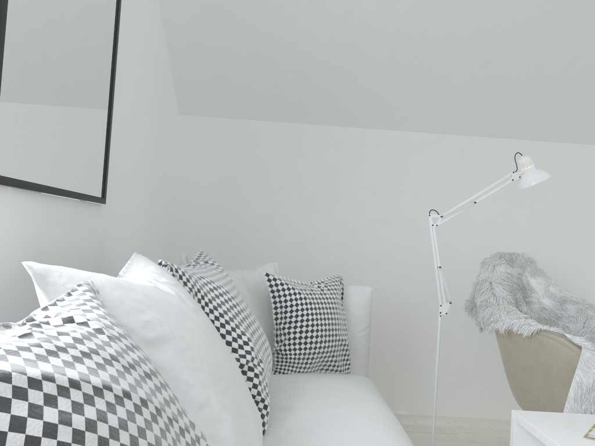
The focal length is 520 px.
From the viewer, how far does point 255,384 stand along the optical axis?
1.33 metres

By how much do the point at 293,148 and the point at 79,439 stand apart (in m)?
2.58

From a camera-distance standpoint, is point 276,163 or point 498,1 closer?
point 498,1

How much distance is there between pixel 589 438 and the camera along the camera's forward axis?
1.28 meters

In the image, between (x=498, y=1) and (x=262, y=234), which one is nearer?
(x=498, y=1)

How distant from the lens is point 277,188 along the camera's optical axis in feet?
9.71

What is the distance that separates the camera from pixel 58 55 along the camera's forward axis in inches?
53.8

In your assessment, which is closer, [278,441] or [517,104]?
[278,441]

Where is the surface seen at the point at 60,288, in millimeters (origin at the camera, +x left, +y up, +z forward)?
(364, -100, 792)

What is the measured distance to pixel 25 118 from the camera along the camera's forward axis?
122 centimetres

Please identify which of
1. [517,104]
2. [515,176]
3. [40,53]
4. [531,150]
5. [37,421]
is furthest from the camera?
[531,150]

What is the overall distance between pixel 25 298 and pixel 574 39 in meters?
2.53

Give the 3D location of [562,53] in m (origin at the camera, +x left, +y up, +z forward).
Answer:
(-1.29, 0.82, 2.50)

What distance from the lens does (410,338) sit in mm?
2960

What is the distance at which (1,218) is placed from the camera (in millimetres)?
1158

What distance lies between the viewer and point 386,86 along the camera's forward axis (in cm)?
271

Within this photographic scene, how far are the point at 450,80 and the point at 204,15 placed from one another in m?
1.28

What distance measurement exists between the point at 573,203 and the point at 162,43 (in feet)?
8.01

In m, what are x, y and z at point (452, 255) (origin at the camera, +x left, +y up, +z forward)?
(-0.90, -0.19, 2.98)

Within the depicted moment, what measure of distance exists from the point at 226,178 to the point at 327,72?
82 centimetres

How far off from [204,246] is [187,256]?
118 centimetres

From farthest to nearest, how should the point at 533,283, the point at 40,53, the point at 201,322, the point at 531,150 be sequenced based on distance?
the point at 531,150, the point at 533,283, the point at 40,53, the point at 201,322

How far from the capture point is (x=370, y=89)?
2.74m
